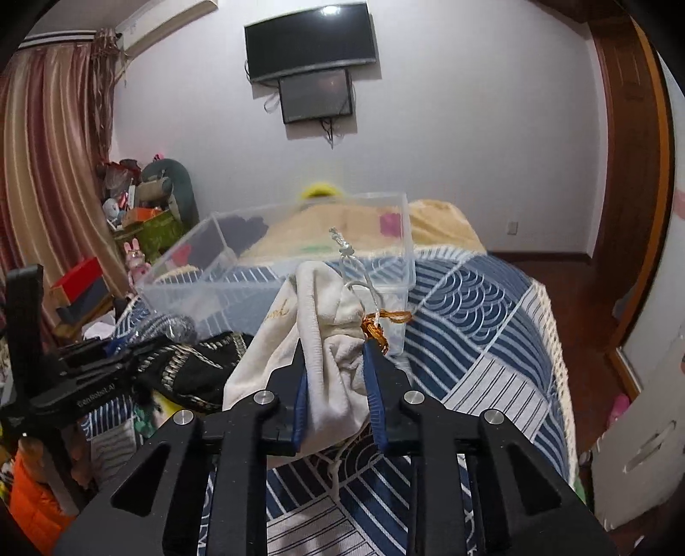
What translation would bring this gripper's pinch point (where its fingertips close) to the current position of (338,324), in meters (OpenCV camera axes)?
(0.000, -0.018, -0.010)

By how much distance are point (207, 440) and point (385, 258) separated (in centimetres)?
27.0

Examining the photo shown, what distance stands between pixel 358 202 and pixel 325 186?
4.360 ft

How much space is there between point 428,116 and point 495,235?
89.5 centimetres

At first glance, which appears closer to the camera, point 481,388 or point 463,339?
point 481,388

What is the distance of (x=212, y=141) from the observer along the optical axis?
1.41 meters

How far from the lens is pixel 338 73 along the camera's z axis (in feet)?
3.57

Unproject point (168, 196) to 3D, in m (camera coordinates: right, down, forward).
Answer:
(-1.113, -0.586, 1.443)

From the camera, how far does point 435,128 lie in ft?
4.08

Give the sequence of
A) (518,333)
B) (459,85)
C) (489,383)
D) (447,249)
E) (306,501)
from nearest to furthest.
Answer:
(306,501), (489,383), (518,333), (447,249), (459,85)

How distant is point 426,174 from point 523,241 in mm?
881

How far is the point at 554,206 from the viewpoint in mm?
1326

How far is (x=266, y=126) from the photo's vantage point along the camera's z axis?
134.9 centimetres

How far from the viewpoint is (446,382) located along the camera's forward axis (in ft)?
0.56

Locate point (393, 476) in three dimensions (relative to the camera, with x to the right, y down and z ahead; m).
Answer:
(0.036, 0.120, 0.131)

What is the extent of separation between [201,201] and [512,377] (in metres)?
1.95

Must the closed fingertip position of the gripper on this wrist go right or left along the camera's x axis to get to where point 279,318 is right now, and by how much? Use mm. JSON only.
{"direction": "left", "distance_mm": 28}

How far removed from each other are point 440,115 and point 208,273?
1.50m

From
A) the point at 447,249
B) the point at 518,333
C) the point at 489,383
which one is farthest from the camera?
the point at 447,249

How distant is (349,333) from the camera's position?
0.12 m

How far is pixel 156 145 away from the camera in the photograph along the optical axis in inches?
55.74

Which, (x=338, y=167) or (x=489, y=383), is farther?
(x=338, y=167)

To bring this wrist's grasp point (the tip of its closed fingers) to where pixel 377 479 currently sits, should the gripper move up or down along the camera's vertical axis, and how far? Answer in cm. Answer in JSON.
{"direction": "down", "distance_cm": 8.6}

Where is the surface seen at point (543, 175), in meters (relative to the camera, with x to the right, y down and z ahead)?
(1.377, -0.720, 1.234)

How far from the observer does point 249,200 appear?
5.316ft

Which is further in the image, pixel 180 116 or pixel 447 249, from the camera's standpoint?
pixel 180 116

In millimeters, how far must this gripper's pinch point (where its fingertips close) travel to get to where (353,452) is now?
77
